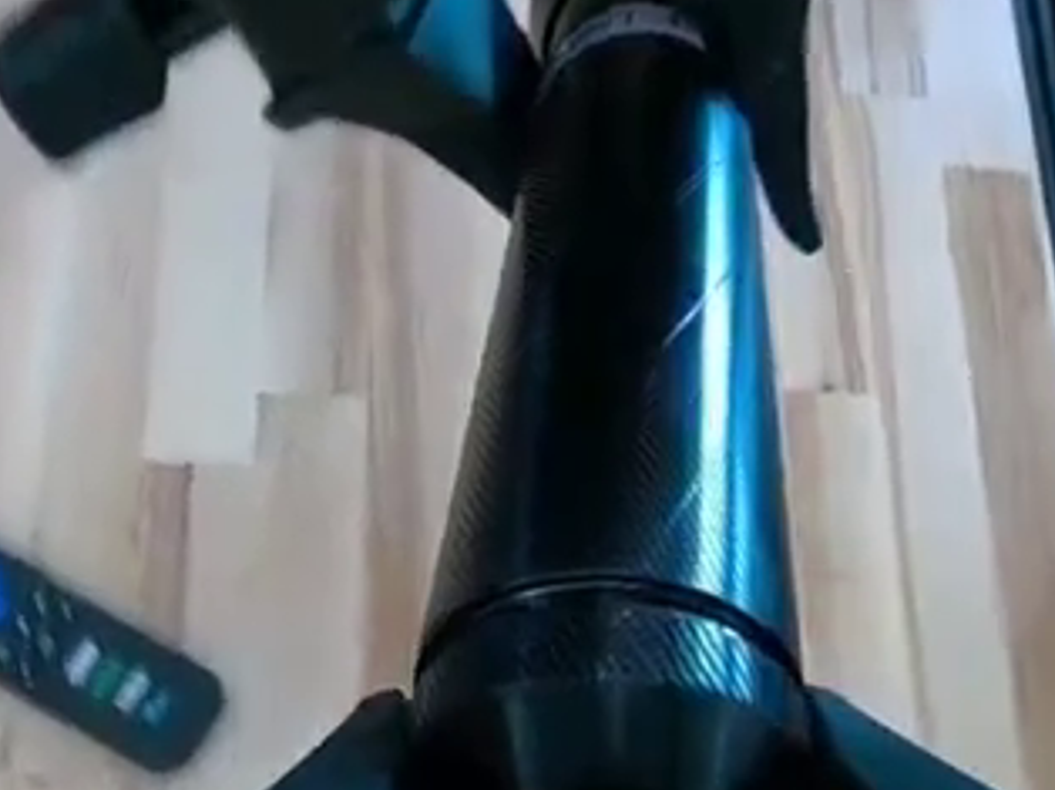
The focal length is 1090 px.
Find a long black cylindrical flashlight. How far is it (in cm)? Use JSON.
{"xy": [609, 700], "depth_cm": 8.6}
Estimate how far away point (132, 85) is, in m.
0.15
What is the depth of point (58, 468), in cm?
40.7
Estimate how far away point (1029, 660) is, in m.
0.44
